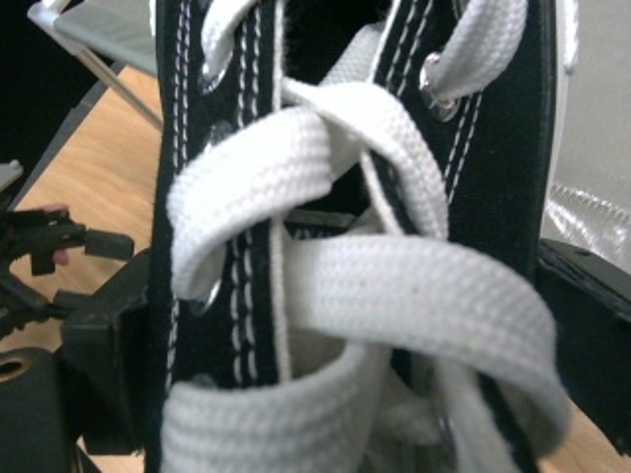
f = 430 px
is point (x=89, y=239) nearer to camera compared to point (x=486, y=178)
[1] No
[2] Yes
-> 1
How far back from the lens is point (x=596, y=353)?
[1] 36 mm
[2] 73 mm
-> 2
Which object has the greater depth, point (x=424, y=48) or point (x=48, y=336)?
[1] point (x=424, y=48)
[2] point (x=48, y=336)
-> 2
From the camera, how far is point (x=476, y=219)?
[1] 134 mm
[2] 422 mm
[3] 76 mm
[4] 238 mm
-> 3
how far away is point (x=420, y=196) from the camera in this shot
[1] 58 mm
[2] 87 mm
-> 1
